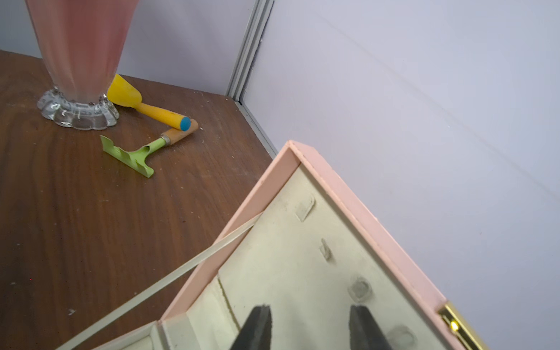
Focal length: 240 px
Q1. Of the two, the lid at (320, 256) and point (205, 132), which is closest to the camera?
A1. lid at (320, 256)

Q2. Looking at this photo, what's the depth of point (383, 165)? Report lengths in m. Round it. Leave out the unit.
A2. 0.40

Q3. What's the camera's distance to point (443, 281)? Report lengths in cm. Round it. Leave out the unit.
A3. 34

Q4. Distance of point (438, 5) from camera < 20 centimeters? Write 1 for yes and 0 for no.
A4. 0

